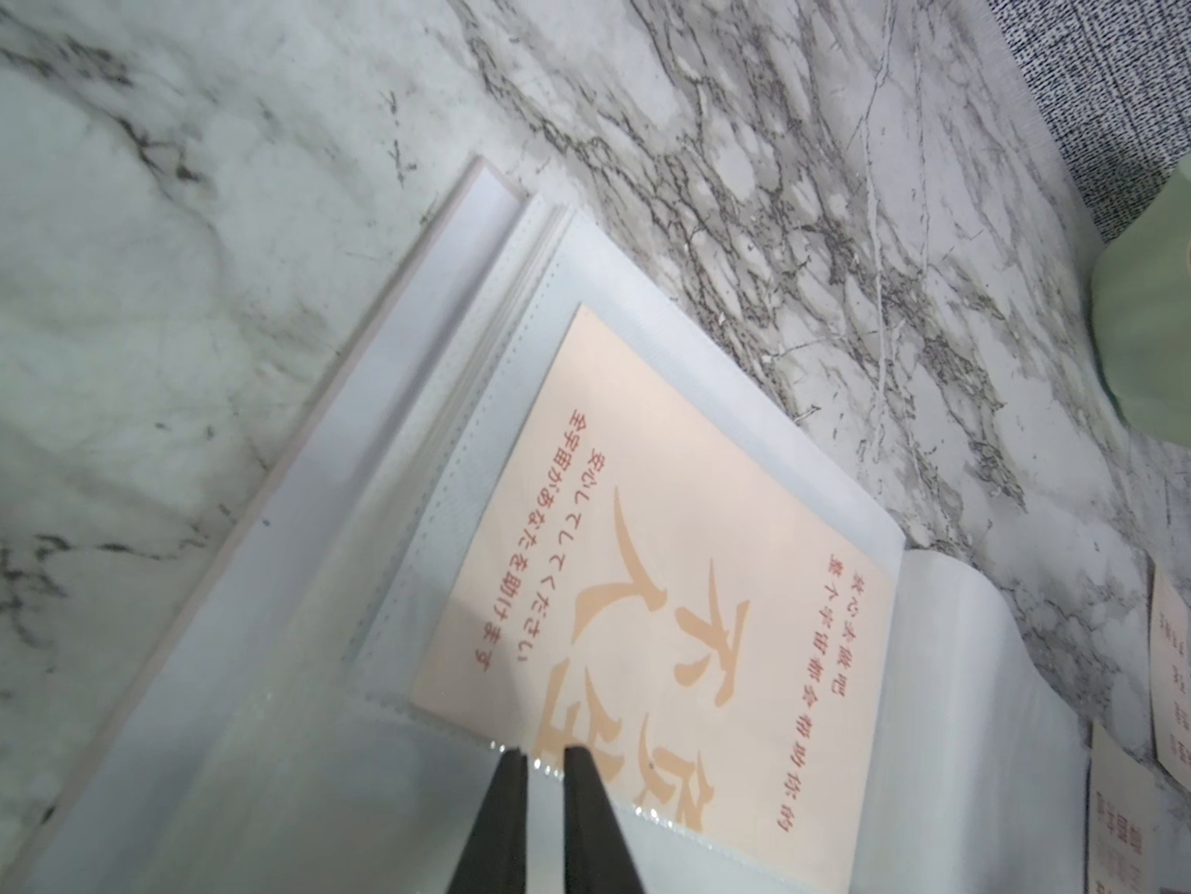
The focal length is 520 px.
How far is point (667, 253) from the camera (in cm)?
16.6
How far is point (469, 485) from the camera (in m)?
0.11
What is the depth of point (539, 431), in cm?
11.9
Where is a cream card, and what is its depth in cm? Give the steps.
Location: (663, 625)
Opposite edges: (621, 797), (769, 476)
Size in pixels = sqrt((769 - 621)**2 + (797 - 476)**2) = 353 px
Actual size ~ 9.1 cm
Distance from the camera = focal length * actual size / size in pixels = 520 * 9.1 / 353 = 13.4 cm
